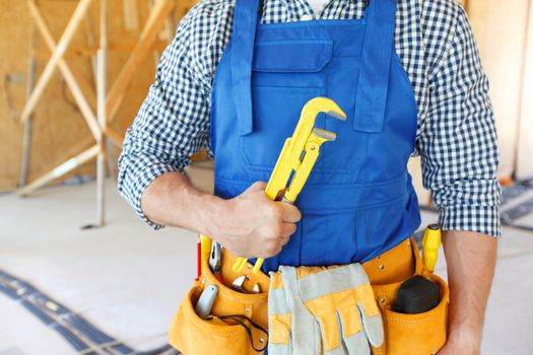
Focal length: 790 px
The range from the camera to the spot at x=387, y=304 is 4.4 feet.
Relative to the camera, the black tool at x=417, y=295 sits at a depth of 4.3 feet.
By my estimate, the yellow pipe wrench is 3.9 feet from the camera.
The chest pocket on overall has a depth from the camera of 4.3 feet.
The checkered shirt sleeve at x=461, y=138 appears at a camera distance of 4.4 feet.
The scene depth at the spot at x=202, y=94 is 4.6 feet.
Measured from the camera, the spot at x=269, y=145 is 4.3 feet away.
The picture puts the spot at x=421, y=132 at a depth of 4.5 feet.
